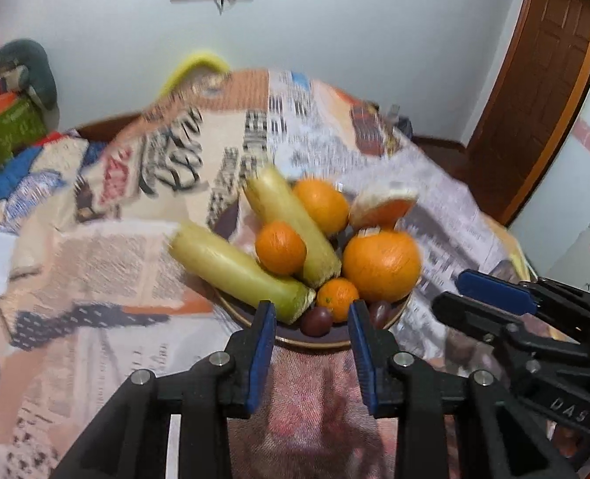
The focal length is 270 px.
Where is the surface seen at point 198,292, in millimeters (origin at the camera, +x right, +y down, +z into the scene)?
(-81, 44, 210)

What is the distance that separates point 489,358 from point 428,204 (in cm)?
23.5

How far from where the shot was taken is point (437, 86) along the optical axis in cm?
154.2

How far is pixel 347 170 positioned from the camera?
375 millimetres

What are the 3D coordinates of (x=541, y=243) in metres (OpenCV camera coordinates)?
(1.240, 0.021, 0.935)

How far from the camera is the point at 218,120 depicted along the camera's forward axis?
0.47 meters

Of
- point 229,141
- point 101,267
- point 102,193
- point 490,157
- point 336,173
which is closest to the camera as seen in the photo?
point 101,267

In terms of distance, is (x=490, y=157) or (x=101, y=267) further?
(x=490, y=157)

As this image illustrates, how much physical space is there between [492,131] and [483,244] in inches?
80.35

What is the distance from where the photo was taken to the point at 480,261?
0.991ft

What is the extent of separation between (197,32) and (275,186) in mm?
1346

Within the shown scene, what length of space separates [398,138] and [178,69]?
47.27 inches

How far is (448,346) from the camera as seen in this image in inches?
7.80

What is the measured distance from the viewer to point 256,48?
1151 millimetres

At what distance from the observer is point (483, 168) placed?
179.8 centimetres

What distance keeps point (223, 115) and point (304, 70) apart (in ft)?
3.68

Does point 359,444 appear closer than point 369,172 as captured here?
Yes

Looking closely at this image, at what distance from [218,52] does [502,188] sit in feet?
7.13

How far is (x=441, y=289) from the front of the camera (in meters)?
0.24

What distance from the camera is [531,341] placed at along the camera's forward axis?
79 mm

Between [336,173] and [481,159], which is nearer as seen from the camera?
[336,173]

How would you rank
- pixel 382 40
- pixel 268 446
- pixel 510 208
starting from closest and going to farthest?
pixel 268 446
pixel 510 208
pixel 382 40

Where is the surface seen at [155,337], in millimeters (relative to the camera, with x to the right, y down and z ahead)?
(-105, 72, 172)
